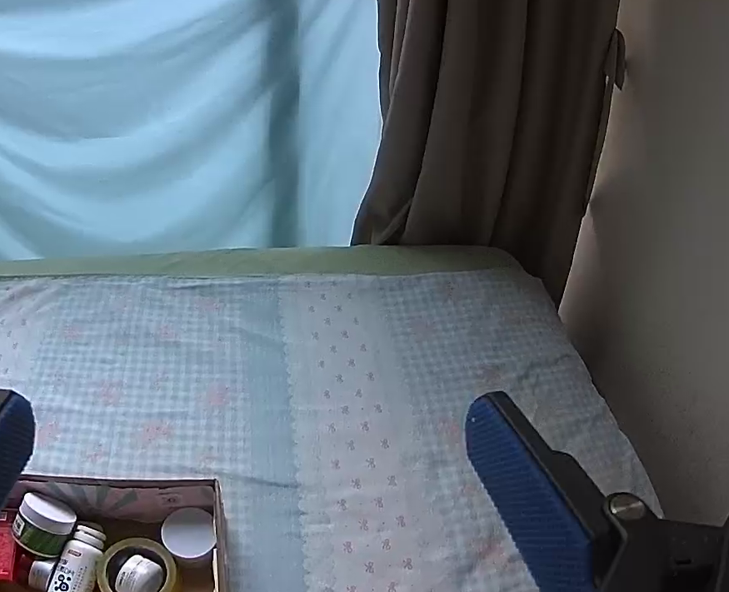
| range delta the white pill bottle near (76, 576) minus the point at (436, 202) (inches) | -22.3 |
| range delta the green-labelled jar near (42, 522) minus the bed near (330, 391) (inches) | -12.4 |
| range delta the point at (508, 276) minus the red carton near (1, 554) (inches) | 22.2 |
